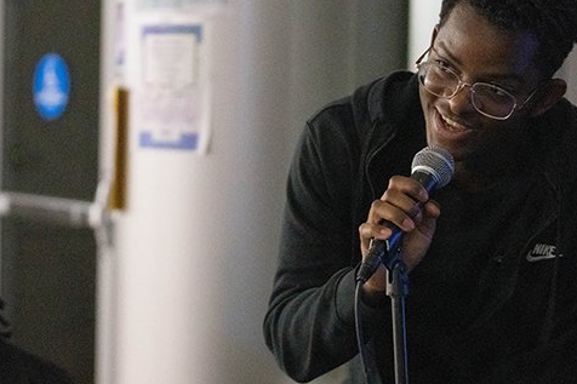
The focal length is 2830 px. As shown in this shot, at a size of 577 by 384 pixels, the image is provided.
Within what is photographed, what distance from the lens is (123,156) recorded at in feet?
24.3

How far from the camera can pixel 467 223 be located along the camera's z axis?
3.99m

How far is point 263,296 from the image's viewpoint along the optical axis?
691cm

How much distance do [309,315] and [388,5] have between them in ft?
10.00

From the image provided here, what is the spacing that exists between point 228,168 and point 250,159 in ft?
0.24

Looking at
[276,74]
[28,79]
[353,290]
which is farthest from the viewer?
[28,79]

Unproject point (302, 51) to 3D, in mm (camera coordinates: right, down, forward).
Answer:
(33, -336, 6773)

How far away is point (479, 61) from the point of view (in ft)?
12.1

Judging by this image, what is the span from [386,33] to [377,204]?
361cm

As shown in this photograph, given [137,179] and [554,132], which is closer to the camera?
[554,132]

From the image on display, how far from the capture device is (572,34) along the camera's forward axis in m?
3.81

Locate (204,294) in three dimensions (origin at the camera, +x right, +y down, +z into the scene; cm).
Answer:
(-21, 25, 699)

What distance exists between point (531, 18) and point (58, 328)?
735 cm

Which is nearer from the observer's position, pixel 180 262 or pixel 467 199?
pixel 467 199

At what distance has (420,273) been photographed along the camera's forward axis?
400 cm

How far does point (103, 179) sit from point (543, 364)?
13.6 ft

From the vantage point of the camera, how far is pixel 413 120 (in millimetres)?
4053

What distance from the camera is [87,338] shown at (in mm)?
10846

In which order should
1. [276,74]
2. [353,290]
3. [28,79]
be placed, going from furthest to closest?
[28,79]
[276,74]
[353,290]

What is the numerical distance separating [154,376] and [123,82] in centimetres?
79

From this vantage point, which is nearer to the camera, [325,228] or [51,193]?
[325,228]

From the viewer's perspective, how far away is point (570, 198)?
3927 mm

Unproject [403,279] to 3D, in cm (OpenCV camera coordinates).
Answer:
(13, 10, 327)
